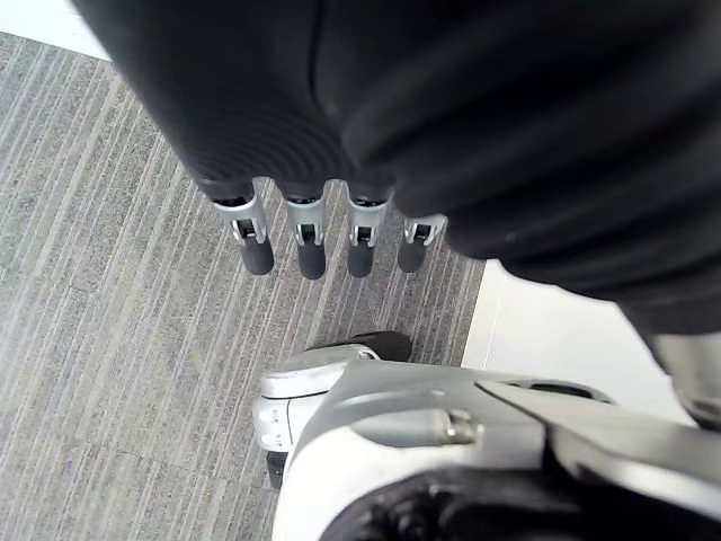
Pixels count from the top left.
1. How far is point (106, 408) from where the picture was taken? [centimetres]
49.1
2. How far is the grey striped floor at (114, 283) from where the picture was taken? [centimetres]
51.4
3. How far is point (290, 138) from where the picture was taken? [centimetres]
7.3
4. How far is point (543, 209) from where the picture was taken? [centimetres]
6.8
5. How far is point (94, 111) from where the picture was taken? [centimetres]
54.3
6. How far is point (168, 460) from where the picture was taken? [centimetres]
49.0
7. Depth-wise, which is further back, point (407, 400) or point (90, 344)?
point (90, 344)
